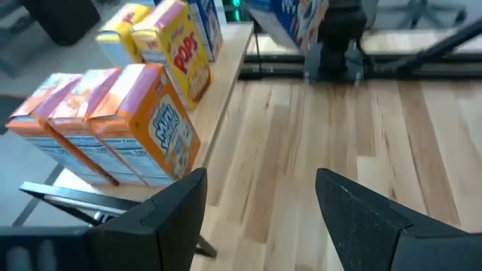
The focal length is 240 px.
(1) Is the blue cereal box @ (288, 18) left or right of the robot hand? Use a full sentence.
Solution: To grasp the blue cereal box @ (288, 18), the jaws have to slide right.
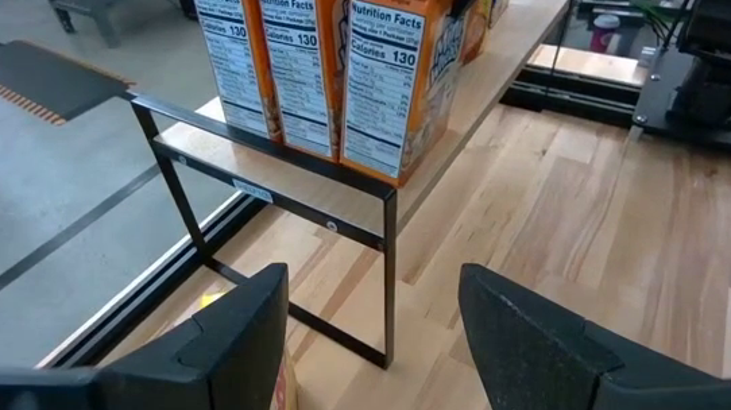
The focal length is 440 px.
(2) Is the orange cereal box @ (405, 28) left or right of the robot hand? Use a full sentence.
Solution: To grasp the orange cereal box @ (405, 28), the jaws have to slide right.
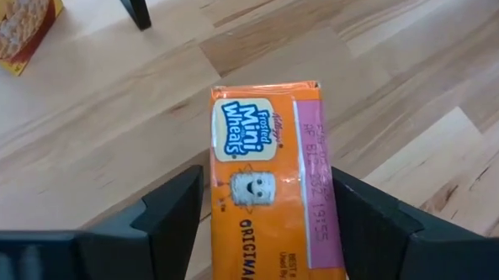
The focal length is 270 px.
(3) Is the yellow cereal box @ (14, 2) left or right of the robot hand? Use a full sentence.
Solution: To grasp the yellow cereal box @ (14, 2), the jaws have to slide left.
